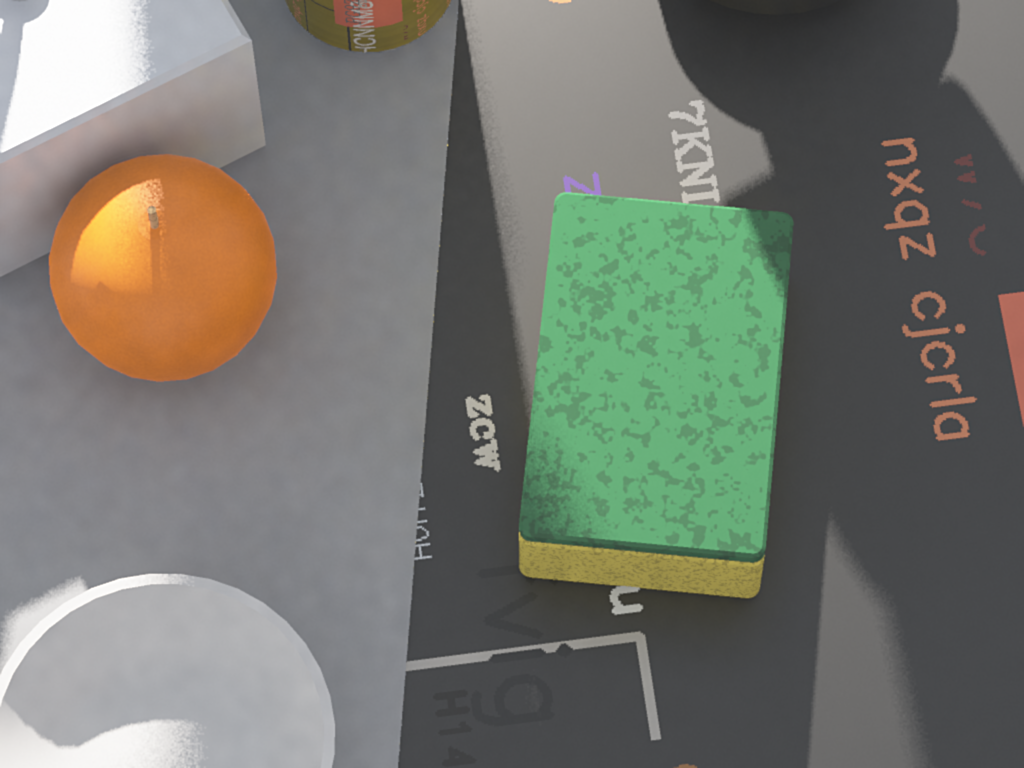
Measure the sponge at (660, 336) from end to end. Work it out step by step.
True span ~ 11.0 cm
Opposite edges: (637, 586), (673, 202)
Apparent span = sqrt((673 - 637)**2 + (586 - 202)**2) = 386 px
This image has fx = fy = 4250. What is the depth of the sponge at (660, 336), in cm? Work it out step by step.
Distance = focal length * true span / apparent span = 4250 * 11.0 / 386 = 121.1 cm
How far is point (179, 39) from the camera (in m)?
1.192
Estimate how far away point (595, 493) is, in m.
1.180
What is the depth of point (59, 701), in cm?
118.5
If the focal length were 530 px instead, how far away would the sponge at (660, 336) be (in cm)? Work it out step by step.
Distance = focal length * true span / apparent span = 530 * 11.0 / 386 = 15.1 cm
